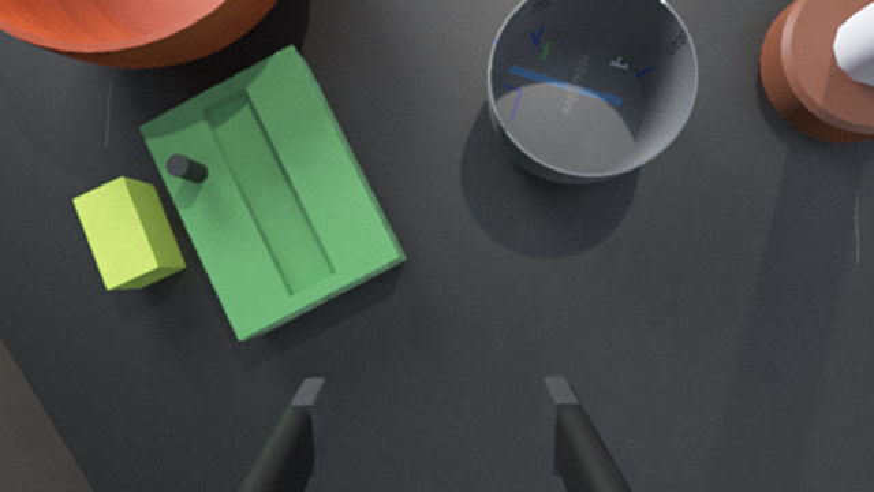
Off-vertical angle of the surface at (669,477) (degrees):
90
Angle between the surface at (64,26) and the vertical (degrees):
34
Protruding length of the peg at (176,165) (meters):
0.02
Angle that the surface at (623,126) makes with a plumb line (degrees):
90
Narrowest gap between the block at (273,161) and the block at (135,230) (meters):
0.02
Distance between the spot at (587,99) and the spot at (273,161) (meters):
0.18
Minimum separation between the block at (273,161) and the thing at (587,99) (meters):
0.07
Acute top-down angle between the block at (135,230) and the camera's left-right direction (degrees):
66
